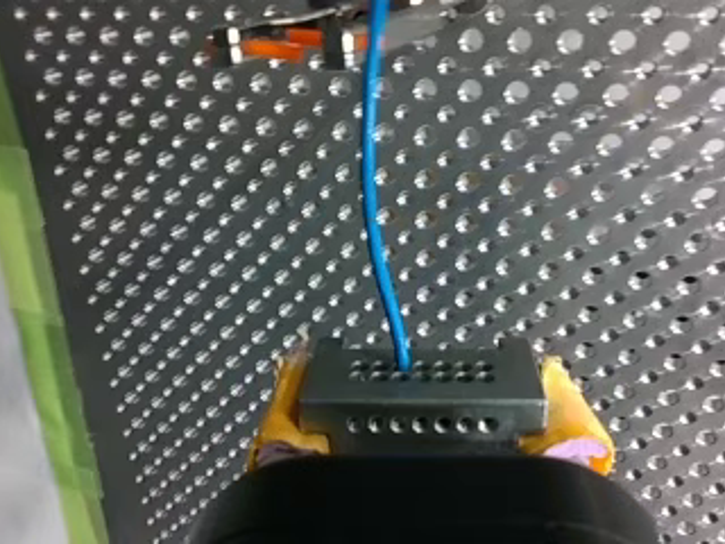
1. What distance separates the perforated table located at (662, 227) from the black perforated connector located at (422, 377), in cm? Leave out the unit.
21.0
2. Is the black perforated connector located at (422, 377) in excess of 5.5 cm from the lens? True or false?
True.
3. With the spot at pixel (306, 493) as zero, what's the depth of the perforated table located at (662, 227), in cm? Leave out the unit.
20.8
